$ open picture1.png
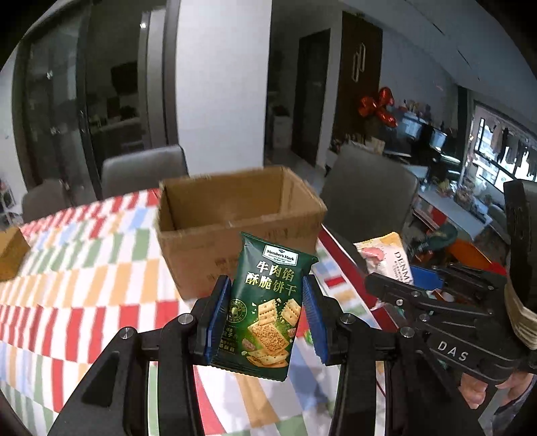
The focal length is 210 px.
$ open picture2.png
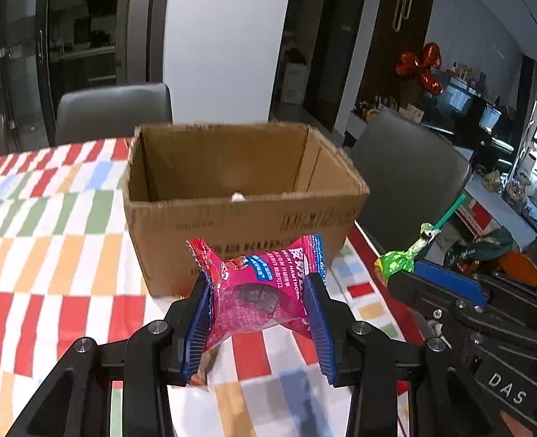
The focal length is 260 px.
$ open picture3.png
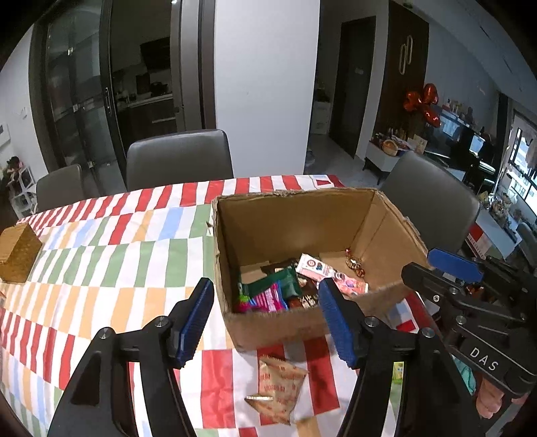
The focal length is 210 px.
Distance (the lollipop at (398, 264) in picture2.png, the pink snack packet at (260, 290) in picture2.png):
8.8 cm
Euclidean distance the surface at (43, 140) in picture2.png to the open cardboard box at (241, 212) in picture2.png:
185.4 cm
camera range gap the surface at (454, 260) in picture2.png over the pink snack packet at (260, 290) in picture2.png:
40.4 cm
